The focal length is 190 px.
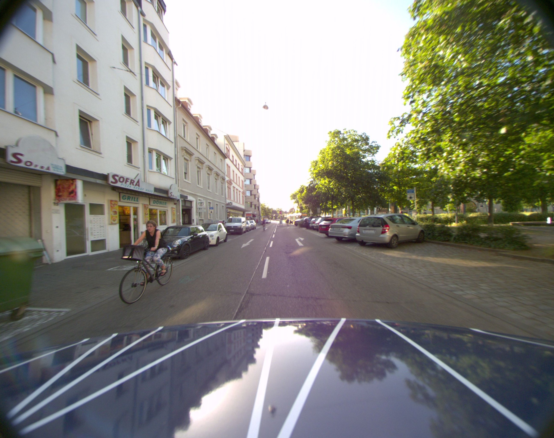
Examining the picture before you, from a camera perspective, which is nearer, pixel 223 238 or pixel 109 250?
pixel 109 250

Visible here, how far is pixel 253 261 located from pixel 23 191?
8.91 metres

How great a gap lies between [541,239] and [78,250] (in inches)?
905

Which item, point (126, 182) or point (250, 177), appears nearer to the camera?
point (126, 182)

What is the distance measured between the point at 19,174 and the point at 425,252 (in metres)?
15.7

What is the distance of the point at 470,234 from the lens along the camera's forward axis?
26.9 ft

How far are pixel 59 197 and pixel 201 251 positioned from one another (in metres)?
6.04

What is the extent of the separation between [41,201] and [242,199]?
37.7 meters

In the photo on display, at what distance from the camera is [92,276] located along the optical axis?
6394 millimetres

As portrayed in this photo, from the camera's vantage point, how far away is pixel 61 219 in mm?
7668

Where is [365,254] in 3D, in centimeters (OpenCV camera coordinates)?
(385, 148, 857)

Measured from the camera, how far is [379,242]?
8.60 meters

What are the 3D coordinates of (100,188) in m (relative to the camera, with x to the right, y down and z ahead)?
(-8.55, -1.58, 9.37)

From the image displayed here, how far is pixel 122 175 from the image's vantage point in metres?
10.4

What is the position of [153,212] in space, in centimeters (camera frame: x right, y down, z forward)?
(-942, -62, 1473)

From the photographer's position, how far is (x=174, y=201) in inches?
618

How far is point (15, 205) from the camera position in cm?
725

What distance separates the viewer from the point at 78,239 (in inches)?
383

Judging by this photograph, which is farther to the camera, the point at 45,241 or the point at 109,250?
the point at 109,250

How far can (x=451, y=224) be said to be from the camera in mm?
22577

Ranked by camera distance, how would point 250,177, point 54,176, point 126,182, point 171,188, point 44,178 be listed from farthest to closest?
point 250,177 > point 171,188 > point 126,182 > point 44,178 > point 54,176

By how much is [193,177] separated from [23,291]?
17733 millimetres

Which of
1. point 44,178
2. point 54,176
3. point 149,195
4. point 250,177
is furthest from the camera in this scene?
point 250,177
